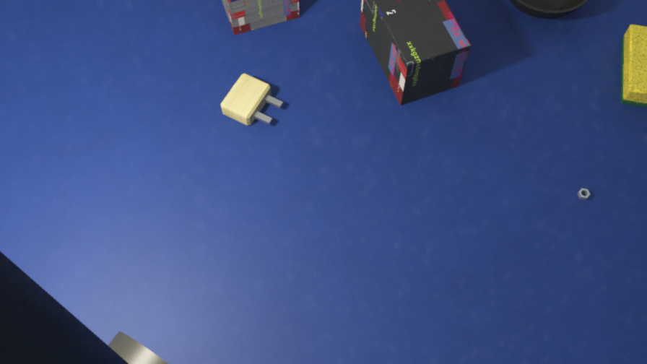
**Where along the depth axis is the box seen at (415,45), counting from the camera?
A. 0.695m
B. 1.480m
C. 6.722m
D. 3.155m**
A

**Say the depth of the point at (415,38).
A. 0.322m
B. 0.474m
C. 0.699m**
C

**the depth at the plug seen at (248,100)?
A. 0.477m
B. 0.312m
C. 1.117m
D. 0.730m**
D

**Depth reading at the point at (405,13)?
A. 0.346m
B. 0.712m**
B

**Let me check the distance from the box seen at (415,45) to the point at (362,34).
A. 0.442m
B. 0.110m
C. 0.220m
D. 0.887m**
B

